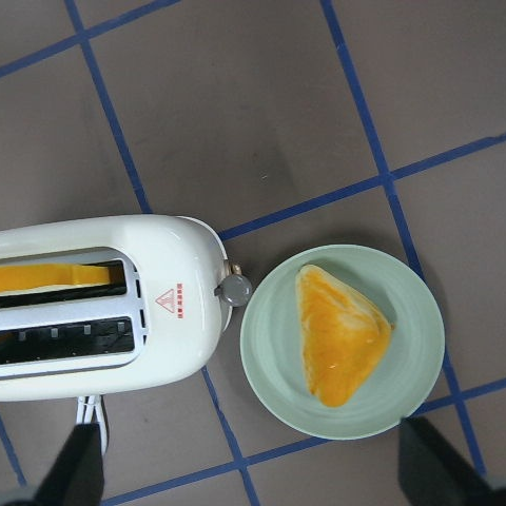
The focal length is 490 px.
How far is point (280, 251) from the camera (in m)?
0.507
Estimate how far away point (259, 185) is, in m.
0.501
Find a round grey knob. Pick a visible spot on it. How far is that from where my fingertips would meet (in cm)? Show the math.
Where the fingertips would meet: pixel (247, 433), depth ≈ 16.0 cm
Round grey knob: pixel (235, 290), depth ≈ 36.8 cm
Forward = object depth - fingertip depth = 36.8 - 16.0 = 20.8 cm
Right of the fingertips ≈ 0.5 cm
Down from the fingertips ≈ -2.9 cm
Total distance = sqrt(forward^2 + right^2 + down^2) = sqrt(20.8^2 + 0.5^2 + (-2.9)^2) = 21.0 cm
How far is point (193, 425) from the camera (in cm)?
53.4
